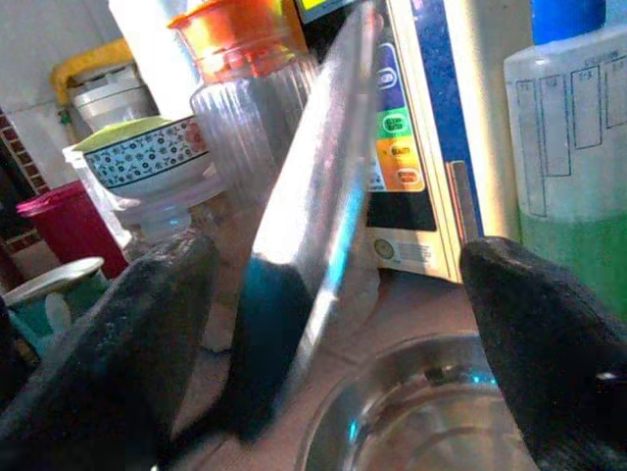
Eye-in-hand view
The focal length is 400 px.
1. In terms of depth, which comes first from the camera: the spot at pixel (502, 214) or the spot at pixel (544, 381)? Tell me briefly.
the spot at pixel (544, 381)
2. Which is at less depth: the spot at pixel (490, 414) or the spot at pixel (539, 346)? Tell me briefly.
The nearer one is the spot at pixel (539, 346).
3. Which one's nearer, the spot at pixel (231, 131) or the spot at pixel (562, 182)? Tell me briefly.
I'd say the spot at pixel (562, 182).
